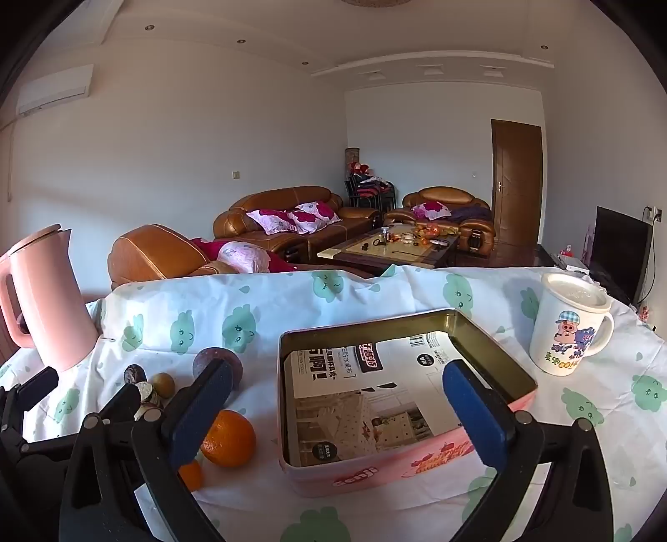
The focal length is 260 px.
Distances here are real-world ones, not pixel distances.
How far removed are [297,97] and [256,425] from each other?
4.08 metres

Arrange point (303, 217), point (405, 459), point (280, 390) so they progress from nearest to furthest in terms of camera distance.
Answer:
point (405, 459)
point (280, 390)
point (303, 217)

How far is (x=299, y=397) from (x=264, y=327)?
0.11m

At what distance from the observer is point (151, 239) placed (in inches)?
40.80

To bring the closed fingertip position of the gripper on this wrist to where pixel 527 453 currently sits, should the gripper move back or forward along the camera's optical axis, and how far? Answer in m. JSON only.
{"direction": "back", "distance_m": 0.085}

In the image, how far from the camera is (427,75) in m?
2.85

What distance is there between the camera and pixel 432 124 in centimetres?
341.1

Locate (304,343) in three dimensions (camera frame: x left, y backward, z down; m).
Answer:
(0.033, -0.259, 0.058)

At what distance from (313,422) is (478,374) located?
172 mm

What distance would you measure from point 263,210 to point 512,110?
4119 mm

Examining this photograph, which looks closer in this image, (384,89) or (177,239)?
(177,239)

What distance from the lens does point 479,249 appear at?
287.2cm

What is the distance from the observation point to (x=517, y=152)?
2.90 metres

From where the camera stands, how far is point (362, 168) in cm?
399.4

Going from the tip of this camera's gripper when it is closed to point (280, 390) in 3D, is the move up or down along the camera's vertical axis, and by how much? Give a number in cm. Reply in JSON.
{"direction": "down", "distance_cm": 4.1}

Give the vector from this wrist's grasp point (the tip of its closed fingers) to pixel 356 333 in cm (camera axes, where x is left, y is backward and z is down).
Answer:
(-2.0, -13.6, 1.2)

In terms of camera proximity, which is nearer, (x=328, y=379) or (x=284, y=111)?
(x=328, y=379)

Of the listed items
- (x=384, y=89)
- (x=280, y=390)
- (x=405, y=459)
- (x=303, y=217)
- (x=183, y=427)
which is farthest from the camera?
(x=384, y=89)

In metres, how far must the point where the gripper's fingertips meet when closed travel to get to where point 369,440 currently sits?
0.10

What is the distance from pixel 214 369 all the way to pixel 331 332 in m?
0.17

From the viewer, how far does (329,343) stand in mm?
265

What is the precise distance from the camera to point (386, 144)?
3.93 meters

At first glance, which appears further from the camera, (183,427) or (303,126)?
(303,126)

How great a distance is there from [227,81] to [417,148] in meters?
3.10

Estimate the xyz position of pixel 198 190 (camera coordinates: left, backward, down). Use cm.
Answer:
(140.7, -220.0, -98.8)

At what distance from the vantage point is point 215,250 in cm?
135.6

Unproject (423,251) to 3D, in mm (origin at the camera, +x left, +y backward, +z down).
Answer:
(-609, -1710, -250)
